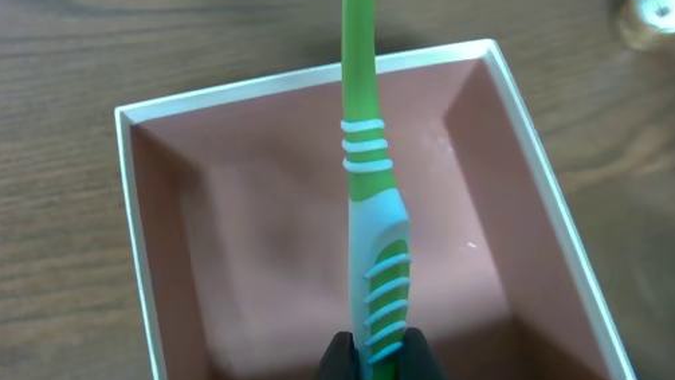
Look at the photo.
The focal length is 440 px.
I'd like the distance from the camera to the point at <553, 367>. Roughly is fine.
Approximately 23 cm.
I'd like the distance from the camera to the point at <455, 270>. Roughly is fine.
Approximately 28 cm.
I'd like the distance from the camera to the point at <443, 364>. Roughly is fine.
Approximately 26 cm.
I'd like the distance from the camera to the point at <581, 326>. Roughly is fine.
Approximately 20 cm.
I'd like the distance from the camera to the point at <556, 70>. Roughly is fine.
Approximately 33 cm.
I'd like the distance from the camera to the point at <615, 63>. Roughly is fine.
Approximately 34 cm.
